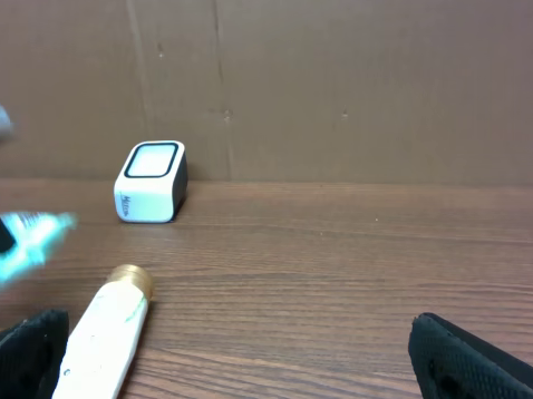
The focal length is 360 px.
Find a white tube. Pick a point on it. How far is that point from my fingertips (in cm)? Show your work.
Where the fingertips would meet: pixel (238, 329), depth ≈ 9.5 cm
White tube: pixel (102, 344), depth ≈ 28.9 cm
Ahead = object depth - fingertip depth = 28.9 - 9.5 = 19.4 cm
Right of the fingertips ≈ -11.0 cm
Down from the fingertips ≈ 8.4 cm
Total distance = sqrt(ahead^2 + right^2 + down^2) = sqrt(19.4^2 + (-11.0)^2 + 8.4^2) = 23.8 cm
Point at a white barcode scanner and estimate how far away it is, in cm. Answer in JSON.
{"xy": [151, 182], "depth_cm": 52.3}
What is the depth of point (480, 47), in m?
0.498
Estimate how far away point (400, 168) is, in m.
0.595
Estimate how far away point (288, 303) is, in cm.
36.6
